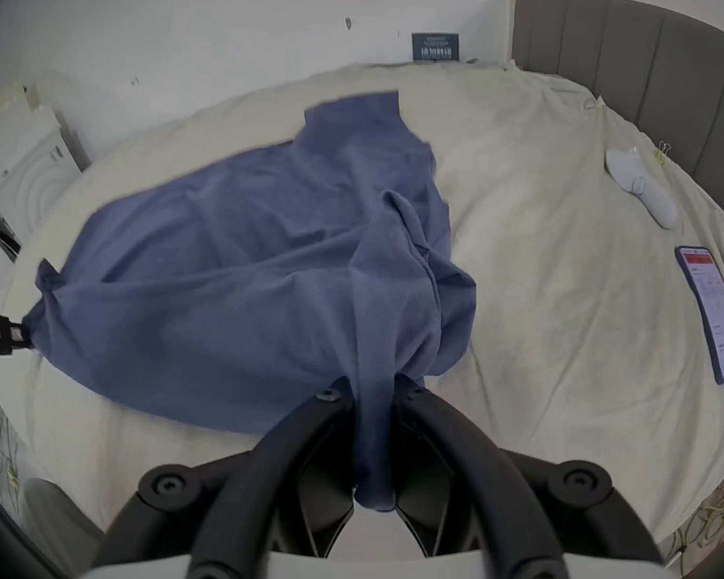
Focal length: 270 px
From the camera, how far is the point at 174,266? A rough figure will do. 10 inches
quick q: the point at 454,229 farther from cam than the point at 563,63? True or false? false
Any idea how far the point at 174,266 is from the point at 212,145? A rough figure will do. 13 inches
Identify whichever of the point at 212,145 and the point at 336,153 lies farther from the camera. the point at 212,145
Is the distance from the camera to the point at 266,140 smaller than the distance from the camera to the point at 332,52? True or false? true
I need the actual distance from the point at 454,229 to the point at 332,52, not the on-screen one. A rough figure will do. 37 inches
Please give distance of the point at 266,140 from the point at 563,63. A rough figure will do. 29 inches
